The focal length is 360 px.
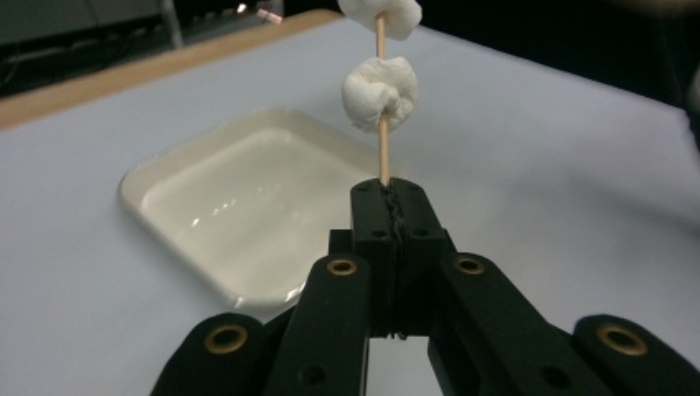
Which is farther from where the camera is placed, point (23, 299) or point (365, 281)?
point (23, 299)

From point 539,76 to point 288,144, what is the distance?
34.0cm

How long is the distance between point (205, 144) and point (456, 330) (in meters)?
0.257

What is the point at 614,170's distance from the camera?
31.5 cm

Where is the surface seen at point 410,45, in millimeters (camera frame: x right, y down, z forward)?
(82, -209, 488)

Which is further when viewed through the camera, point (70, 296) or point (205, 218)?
point (205, 218)

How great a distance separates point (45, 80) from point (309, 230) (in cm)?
187.5

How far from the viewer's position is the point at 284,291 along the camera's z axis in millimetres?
202

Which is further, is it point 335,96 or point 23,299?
point 335,96

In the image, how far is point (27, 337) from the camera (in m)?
0.175

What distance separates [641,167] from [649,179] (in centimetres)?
1.6

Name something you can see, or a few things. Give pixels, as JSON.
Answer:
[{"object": "thin wooden skewer", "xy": [383, 154]}]

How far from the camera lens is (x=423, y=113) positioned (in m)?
0.361

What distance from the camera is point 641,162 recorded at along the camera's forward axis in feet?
1.070

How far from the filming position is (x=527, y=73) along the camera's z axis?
0.452m

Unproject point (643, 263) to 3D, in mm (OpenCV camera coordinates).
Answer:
(198, 44, 240)

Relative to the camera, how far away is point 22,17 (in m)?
1.264

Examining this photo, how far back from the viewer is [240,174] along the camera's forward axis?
0.271m
